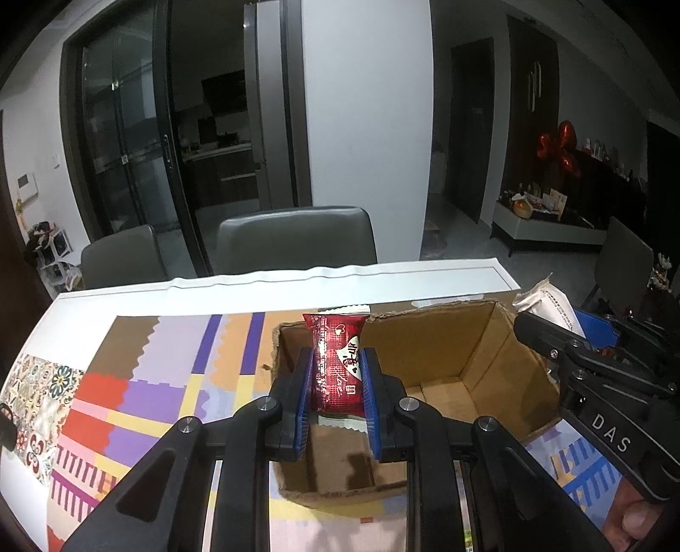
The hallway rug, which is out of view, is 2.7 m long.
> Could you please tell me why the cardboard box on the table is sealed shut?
The cardboard box is not sealed shut; it is open at the top.
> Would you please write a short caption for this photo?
A gripper holds a small wrapped snack over a box on a table in a dimly lit home.
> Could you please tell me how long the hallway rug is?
The hallway rug is 2.7 m long.
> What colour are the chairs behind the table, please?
Dark grey
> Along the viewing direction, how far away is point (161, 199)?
1.234 m.
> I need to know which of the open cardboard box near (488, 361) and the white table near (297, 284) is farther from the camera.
The white table.
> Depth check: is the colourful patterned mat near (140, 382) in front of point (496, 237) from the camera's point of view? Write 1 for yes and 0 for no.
1
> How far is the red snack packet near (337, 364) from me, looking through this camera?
0.105 m.
